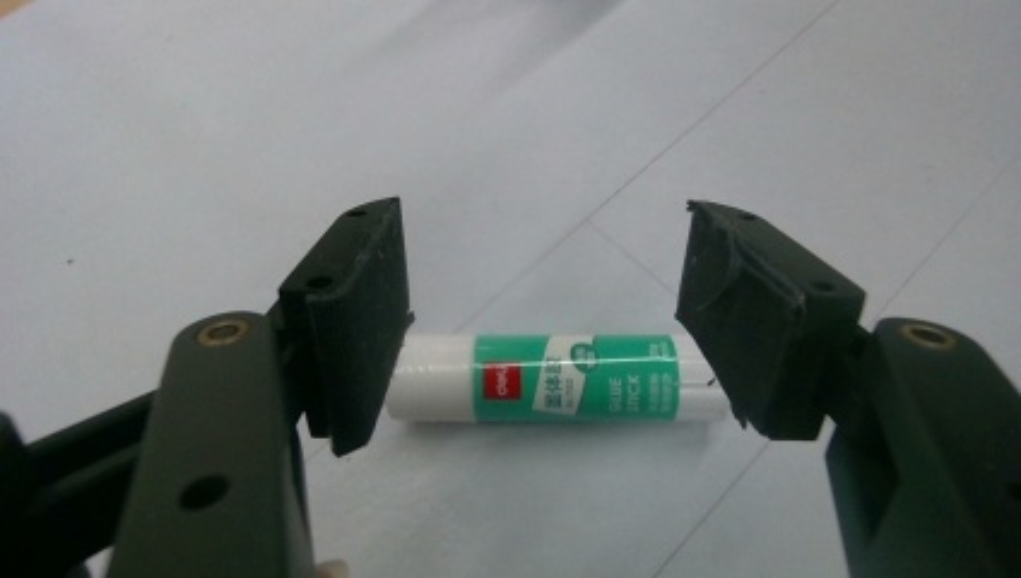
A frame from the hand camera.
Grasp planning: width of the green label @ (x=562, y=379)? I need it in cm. About 2.4 centimetres.
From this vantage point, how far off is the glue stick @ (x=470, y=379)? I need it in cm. About 14.6 centimetres.
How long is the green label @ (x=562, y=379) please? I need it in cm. About 5.6 centimetres.
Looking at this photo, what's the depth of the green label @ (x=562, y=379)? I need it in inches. About 5.7 inches.
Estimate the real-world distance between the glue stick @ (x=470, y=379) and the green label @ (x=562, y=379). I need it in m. About 0.025 metres.
